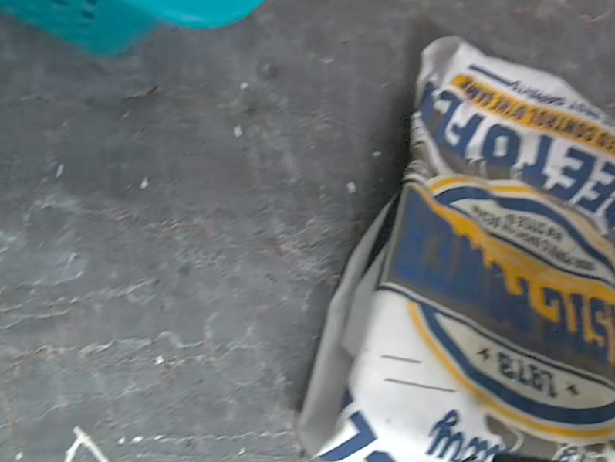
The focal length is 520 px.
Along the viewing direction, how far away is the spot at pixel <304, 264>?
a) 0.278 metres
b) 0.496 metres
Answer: a
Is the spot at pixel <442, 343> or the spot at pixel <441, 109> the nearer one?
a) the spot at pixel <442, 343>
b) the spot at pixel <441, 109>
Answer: a
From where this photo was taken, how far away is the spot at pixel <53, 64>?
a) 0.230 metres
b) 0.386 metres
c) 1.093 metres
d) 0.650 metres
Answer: a
